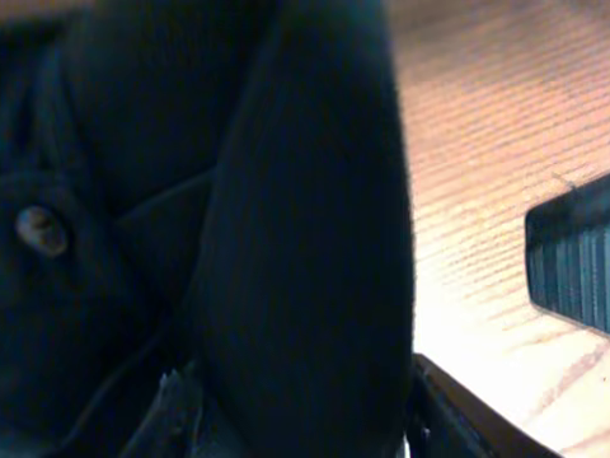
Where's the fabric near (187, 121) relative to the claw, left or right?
Left.
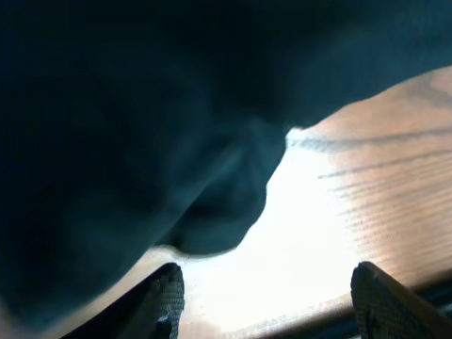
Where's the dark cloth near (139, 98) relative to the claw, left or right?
Left.
